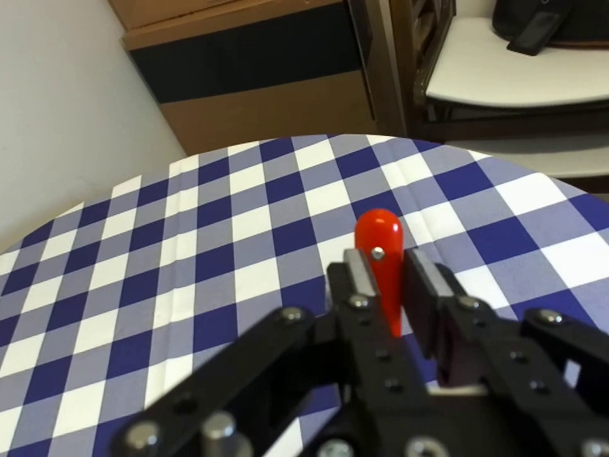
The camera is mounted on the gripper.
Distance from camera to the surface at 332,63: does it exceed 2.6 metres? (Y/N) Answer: N
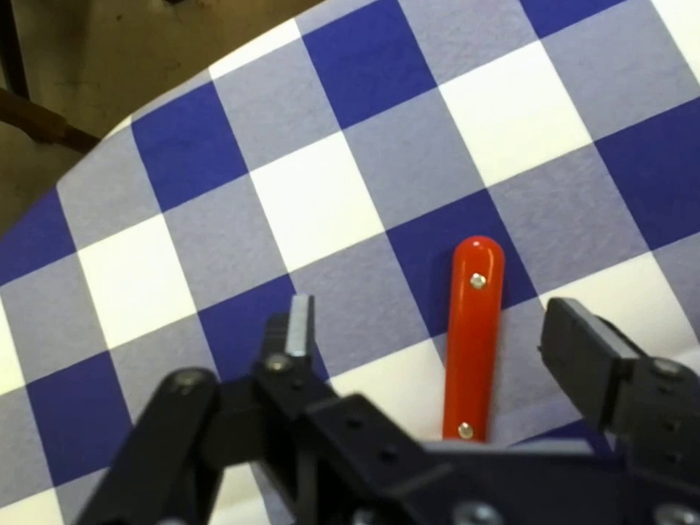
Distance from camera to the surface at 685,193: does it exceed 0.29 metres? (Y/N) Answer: N
